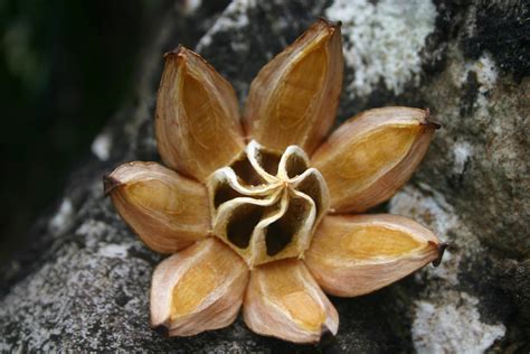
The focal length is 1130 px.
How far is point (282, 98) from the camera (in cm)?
25.9
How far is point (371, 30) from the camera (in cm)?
28.6
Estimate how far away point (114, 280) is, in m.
0.262
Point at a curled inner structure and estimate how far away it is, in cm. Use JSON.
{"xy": [267, 203], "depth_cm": 24.3}
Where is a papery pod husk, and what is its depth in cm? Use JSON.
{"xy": [368, 252], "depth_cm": 24.8}
